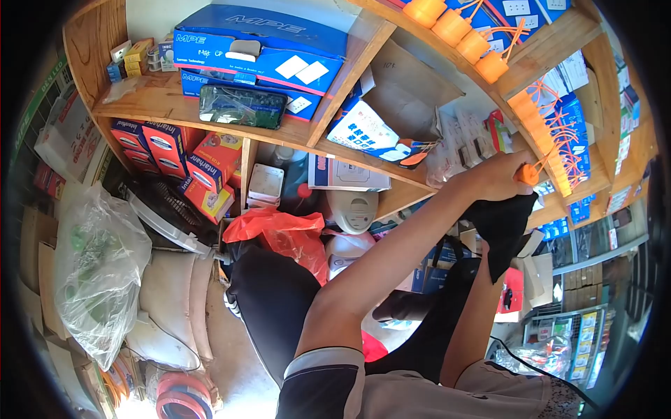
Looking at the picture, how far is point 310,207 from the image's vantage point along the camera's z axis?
762 mm

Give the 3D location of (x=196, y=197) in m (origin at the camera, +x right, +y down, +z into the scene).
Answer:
(-0.454, -0.041, 0.589)

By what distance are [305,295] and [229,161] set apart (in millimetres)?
481

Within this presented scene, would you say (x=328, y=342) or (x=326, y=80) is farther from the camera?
(x=326, y=80)

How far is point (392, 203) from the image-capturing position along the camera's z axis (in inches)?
30.01

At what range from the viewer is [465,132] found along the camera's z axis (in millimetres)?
433

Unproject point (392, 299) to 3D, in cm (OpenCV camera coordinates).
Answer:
(23.4, 37.5, 82.9)

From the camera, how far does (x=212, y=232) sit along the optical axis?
2.525 ft

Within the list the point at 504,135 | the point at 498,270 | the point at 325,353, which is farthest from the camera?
the point at 504,135

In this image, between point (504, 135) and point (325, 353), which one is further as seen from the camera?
point (504, 135)

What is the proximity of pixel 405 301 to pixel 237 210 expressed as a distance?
727 millimetres

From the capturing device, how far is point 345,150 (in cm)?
44.2

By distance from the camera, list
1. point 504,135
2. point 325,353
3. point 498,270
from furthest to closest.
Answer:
point 504,135 > point 498,270 > point 325,353

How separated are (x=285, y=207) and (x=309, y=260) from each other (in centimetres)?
21.3

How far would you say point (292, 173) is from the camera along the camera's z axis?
75.2cm

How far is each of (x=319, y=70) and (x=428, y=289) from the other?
0.706 metres

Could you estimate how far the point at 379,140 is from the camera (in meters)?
0.373

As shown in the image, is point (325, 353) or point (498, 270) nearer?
point (325, 353)

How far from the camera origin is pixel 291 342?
0.726 ft

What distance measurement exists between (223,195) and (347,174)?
1.302 ft

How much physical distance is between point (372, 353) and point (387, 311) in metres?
0.261

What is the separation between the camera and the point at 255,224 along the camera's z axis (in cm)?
61.5

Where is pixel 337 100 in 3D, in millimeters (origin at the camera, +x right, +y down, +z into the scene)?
(1, -164, 294)
